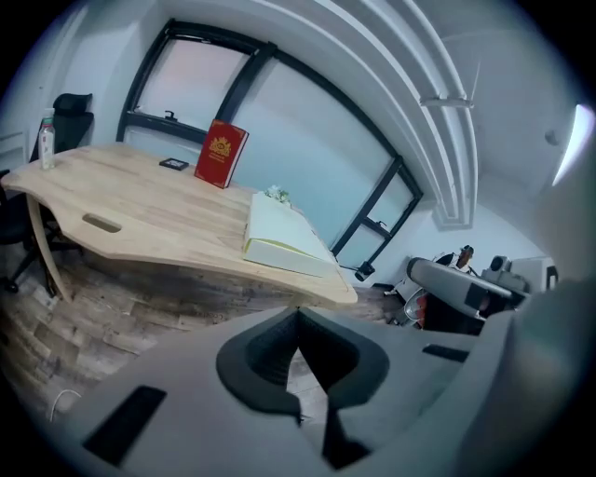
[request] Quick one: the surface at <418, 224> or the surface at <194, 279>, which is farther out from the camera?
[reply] The surface at <418, 224>.
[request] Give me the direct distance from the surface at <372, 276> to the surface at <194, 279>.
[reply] Approximately 2.39 m.
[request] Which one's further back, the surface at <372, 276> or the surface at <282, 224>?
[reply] The surface at <372, 276>.
